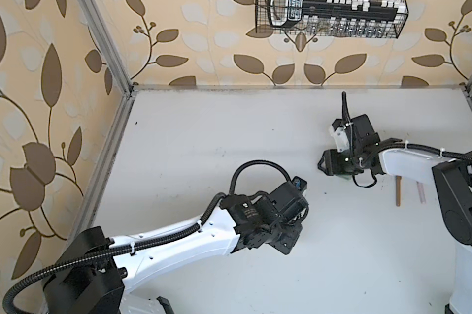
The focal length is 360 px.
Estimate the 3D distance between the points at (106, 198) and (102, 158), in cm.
17.0
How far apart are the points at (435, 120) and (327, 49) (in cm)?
39.7
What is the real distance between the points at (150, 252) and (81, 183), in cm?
65.0
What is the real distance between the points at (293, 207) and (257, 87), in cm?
67.4
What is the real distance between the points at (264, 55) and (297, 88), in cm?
17.6
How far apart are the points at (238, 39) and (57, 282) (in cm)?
81.9
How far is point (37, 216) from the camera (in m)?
0.828
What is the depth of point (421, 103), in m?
1.213
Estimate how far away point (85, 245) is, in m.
0.440
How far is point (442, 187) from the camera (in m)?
0.552
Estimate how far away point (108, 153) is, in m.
1.116
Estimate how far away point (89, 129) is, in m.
1.041
